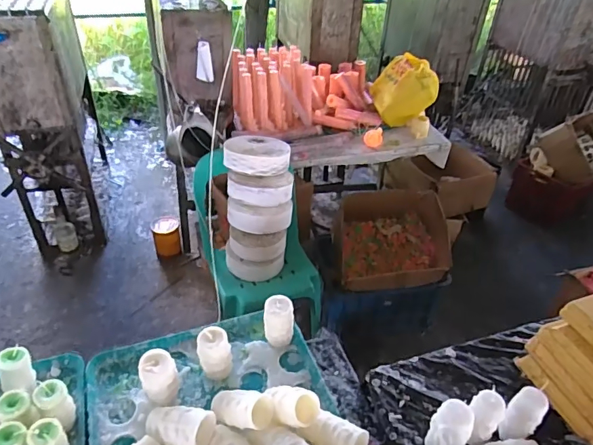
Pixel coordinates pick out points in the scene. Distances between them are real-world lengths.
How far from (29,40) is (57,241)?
0.868m

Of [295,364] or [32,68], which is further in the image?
[32,68]

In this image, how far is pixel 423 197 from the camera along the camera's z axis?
178.6 centimetres

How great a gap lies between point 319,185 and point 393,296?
3.070 feet

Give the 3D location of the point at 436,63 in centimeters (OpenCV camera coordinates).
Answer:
(70.0, -79.3, 226.4)

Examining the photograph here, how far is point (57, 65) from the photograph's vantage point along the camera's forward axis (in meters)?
1.744

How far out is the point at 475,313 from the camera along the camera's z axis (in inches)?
76.81

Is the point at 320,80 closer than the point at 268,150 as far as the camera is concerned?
No

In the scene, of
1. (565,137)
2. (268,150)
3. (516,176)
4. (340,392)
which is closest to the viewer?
(340,392)

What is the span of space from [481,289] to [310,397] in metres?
1.436

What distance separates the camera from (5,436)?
701 millimetres

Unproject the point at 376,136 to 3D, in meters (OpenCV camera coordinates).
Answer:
(0.300, -0.321, 1.700)

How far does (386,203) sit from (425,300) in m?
0.416

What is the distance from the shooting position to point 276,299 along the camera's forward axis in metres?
0.930

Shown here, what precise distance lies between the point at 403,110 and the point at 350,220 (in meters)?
0.483

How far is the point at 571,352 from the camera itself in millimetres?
787

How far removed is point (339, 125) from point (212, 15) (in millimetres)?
614

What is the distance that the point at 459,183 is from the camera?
6.853 ft

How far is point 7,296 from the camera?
6.145 feet

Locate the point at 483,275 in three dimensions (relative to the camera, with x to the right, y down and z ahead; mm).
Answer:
(829, 236, 2012)

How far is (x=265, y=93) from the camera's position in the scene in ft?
5.583

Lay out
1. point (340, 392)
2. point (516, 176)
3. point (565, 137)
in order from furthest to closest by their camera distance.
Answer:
point (516, 176) → point (565, 137) → point (340, 392)
